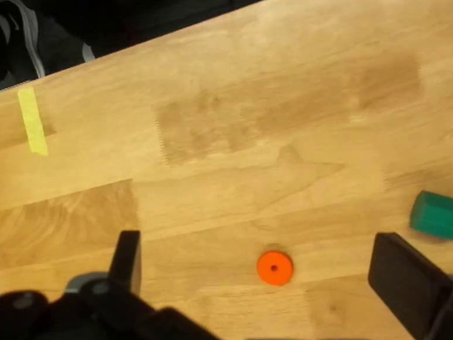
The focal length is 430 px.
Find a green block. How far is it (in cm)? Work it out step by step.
Pixel: (440, 214)
Edge pixels: (435, 236), (445, 196)
Size in pixels = √((445 - 435)² + (236 - 196)²) = 41 px
True size ≈ 3.7 cm
Distance = focal length · true size / size in pixels = 430 · 3.7 / 41 = 38.8 cm
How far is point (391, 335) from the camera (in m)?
0.440
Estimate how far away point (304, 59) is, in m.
0.444
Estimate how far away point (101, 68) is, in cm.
51.2
